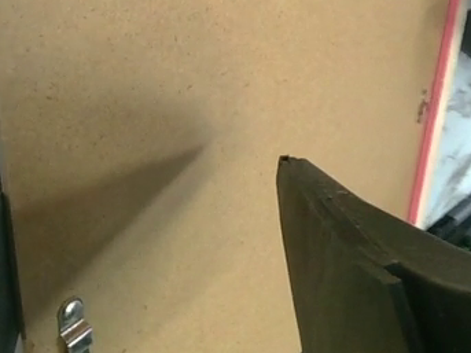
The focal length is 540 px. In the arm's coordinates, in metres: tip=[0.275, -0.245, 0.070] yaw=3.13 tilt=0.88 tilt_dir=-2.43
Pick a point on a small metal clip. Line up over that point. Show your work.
Small metal clip: pixel (74, 331)
Where the gripper would land: (155, 165)
Error right in the picture ≈ -0.032 m
Error up in the picture ≈ -0.038 m
Picture right, in the arm's axes = (cos(yaw), sin(yaw)) = (cos(3.13), sin(3.13)) = (-1.000, 0.012)
Picture up, in the arm's axes = (-sin(yaw), cos(yaw)) = (-0.012, -1.000)
Move = error right · picture right + error up · picture up = -0.032 · (-1.000, 0.012) + (-0.038) · (-0.012, -1.000) = (0.032, 0.038) m
New position = tip + move = (0.275, -0.245) + (0.032, 0.038) = (0.307, -0.207) m
Length of the move = √(0.032² + 0.038²) = 0.050 m
Already lined up (within 0.02 m)? 0.050 ≥ 0.02, so no
